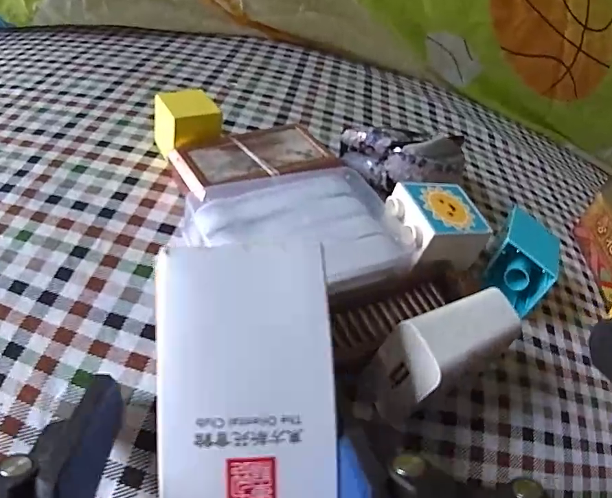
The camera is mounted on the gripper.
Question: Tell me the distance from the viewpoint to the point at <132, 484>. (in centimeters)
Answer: 9.7 centimetres.

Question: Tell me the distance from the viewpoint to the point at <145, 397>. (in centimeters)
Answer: 11.6 centimetres.

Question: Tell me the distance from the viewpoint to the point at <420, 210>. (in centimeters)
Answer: 16.8 centimetres.

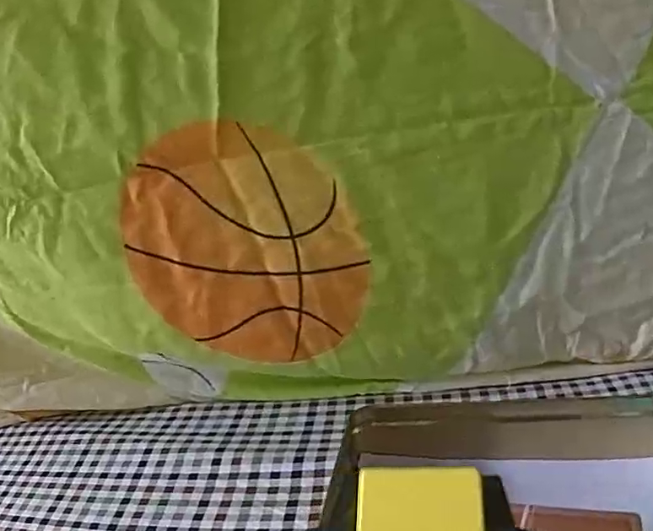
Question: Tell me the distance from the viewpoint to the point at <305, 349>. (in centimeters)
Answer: 33.6 centimetres.

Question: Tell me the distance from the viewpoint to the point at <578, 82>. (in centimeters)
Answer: 28.9 centimetres.

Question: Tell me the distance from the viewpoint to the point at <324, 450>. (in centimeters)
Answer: 31.2 centimetres.

